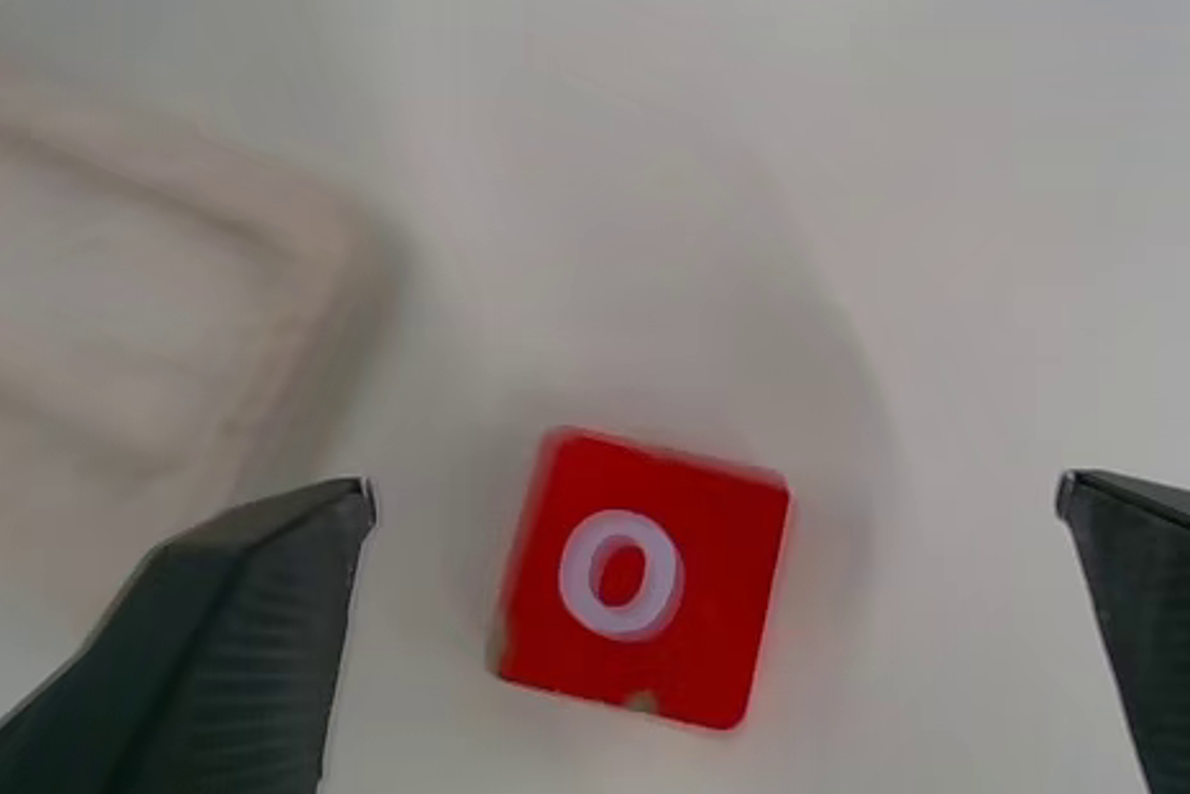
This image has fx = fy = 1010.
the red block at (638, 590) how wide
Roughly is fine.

33 mm.

